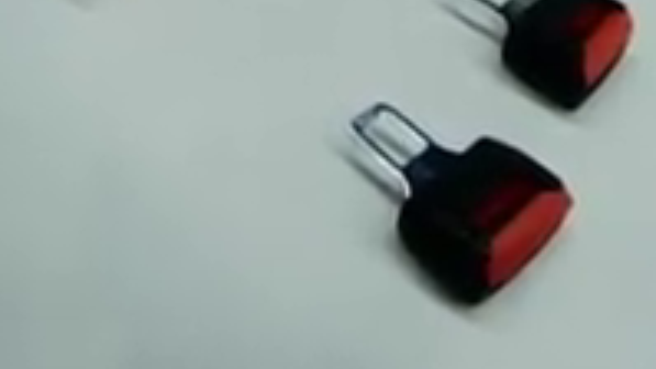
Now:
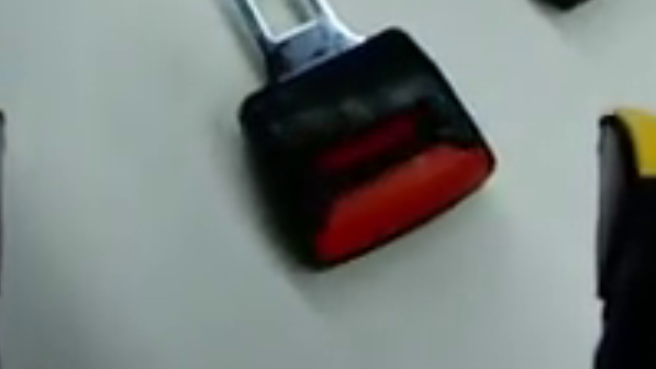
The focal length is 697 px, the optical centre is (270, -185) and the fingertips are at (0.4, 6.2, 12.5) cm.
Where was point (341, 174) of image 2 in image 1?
[491, 222]
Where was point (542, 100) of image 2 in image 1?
[579, 166]
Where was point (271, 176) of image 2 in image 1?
[427, 251]
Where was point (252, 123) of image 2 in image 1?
[408, 218]
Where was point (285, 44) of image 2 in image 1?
[412, 163]
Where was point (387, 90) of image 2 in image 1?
[497, 169]
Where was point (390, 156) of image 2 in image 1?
[515, 205]
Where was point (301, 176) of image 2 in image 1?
[459, 235]
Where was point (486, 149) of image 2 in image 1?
[566, 193]
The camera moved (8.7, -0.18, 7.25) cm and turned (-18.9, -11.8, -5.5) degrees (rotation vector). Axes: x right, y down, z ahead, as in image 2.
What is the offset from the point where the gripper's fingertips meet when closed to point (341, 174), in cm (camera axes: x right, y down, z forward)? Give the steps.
In image 1: (491, 222)
Lens distortion: too large to triangulate
Depth ~ 13.5 cm
Right of the camera ~ 1.5 cm
Down from the camera ~ 7.7 cm
Offset = (right, down, depth) - fingertips = (1.5, 7.7, 13.5) - (0.4, 6.2, 12.5) = (1.1, 1.5, 1.0) cm
Would closing now pinch that exact spot? maybe
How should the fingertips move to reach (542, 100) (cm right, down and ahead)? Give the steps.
In image 1: (579, 166)
Lens distortion: too large to triangulate
Depth ~ 16.5 cm
Right of the camera ~ 7.3 cm
Down from the camera ~ 7.6 cm
Offset = (right, down, depth) - fingertips = (7.3, 7.6, 16.5) - (0.4, 6.2, 12.5) = (6.9, 1.4, 4.0) cm
Would closing now pinch that exact spot? no
